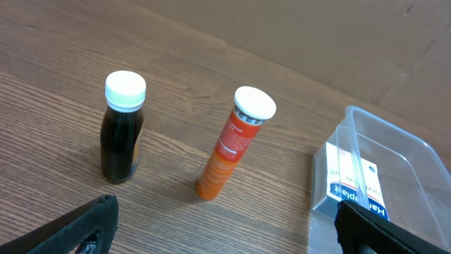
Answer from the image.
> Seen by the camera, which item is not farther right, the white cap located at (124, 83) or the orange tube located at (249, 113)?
the white cap
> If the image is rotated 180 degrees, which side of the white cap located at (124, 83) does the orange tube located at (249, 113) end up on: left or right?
left
